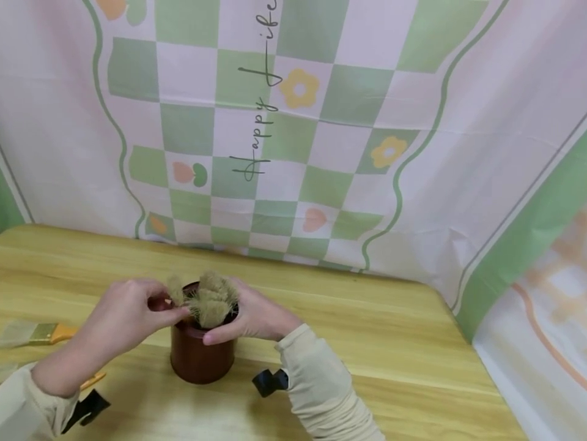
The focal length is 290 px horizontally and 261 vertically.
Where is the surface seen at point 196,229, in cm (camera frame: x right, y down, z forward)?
(-21.2, 2.2, 61.6)

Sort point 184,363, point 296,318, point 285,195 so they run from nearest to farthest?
point 296,318 → point 184,363 → point 285,195

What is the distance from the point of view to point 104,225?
63.0cm

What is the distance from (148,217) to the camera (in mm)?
616

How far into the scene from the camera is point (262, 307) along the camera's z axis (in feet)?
1.211

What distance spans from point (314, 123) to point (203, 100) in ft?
0.586

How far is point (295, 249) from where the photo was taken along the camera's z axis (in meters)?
0.656

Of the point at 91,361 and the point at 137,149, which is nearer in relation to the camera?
the point at 91,361

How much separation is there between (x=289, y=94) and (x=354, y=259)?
408 mm

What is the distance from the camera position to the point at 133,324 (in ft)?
0.878

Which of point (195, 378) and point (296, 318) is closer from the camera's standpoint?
point (296, 318)

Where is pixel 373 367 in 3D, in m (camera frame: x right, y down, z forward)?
(0.132, 0.275, 0.516)

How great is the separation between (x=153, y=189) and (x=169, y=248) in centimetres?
17.8

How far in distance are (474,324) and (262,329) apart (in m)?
0.466

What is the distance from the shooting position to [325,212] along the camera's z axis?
1.949ft

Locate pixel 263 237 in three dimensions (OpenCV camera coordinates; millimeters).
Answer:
(-64, 41, 625)

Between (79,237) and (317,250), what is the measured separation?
0.547 meters

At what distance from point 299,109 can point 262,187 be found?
0.164 m

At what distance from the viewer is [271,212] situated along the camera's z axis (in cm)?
58.0

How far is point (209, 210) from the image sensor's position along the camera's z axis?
57.4cm

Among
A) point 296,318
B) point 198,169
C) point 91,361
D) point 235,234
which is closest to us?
point 91,361

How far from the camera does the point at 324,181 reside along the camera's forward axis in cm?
54.6

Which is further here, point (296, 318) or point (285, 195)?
point (285, 195)
